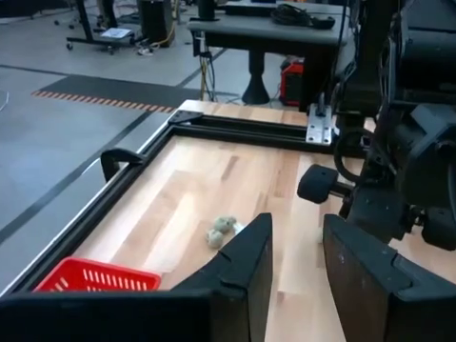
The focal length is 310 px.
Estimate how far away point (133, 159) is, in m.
0.53
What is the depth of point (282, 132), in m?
0.66
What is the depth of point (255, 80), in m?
2.72
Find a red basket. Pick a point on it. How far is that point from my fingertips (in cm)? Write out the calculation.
Where the fingertips would meet: pixel (299, 227), depth ≈ 11.0 cm
Red basket: pixel (79, 274), depth ≈ 33.0 cm
Ahead = object depth - fingertip depth = 33.0 - 11.0 = 22.0 cm
Right of the fingertips ≈ -21.7 cm
Down from the fingertips ≈ 9.0 cm
Total distance = √(ahead² + right² + down²) = √(22.0² + (-21.7)² + 9.0²) = 32.2 cm
